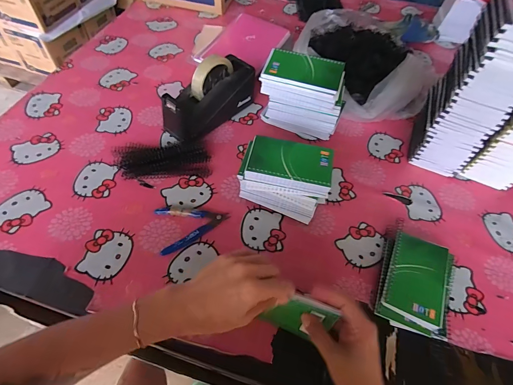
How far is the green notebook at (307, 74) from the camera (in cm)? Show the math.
Edges: (266, 62), (341, 80)
True size across the line of sight: about 13.5 cm
Apparent size = sqrt((341 - 266)^2 + (80 - 62)^2) = 77 px
Focal length: about 300 px
Depth = focal length * true size / apparent size = 300 * 13.5 / 77 = 52.6 cm
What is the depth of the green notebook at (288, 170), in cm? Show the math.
Edges: (248, 154), (332, 174)
True size across the line of sight: about 13.5 cm
Apparent size = sqrt((332 - 248)^2 + (174 - 154)^2) = 86 px
Depth = focal length * true size / apparent size = 300 * 13.5 / 86 = 47.1 cm
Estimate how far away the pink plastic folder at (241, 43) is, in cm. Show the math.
Edges: (193, 58), (290, 32)
True size across the line of sight: about 26.7 cm
Apparent size = sqrt((290 - 193)^2 + (58 - 32)^2) = 100 px
Depth = focal length * true size / apparent size = 300 * 26.7 / 100 = 80.1 cm
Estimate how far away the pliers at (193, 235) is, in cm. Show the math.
Edges: (160, 254), (228, 214)
True size across the line of sight: about 13.1 cm
Apparent size = sqrt((228 - 160)^2 + (254 - 214)^2) = 79 px
Depth = focal length * true size / apparent size = 300 * 13.1 / 79 = 49.7 cm
